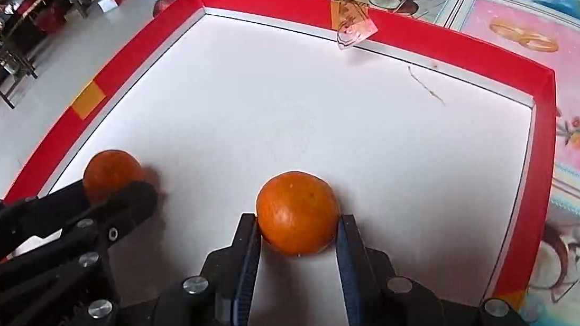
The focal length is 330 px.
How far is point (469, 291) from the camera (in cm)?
10.5
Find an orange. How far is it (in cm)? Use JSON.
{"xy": [297, 220], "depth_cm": 11.1}
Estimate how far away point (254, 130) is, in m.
0.172
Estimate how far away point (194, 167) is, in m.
0.165
